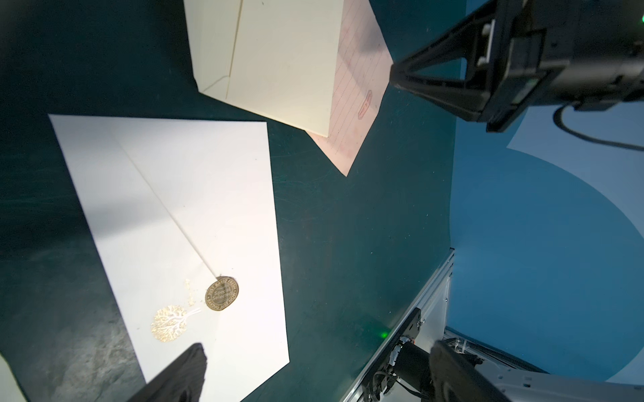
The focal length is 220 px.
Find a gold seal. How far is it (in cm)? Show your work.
Position in the image: (222, 292)
Edges: (212, 284), (231, 303)
Apparent span = √((231 - 212)² + (303 - 284)²) = 27 px
Real span ≈ 2.1 cm
Depth = focal length · real span / apparent span = 220 · 2.1 / 27 = 17.1 cm
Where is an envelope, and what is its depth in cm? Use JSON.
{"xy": [173, 182], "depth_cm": 13.4}
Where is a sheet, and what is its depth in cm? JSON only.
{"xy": [363, 64], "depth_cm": 22.4}
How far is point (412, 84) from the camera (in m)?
0.190
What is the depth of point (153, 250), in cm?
13.4
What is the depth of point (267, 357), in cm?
21.5
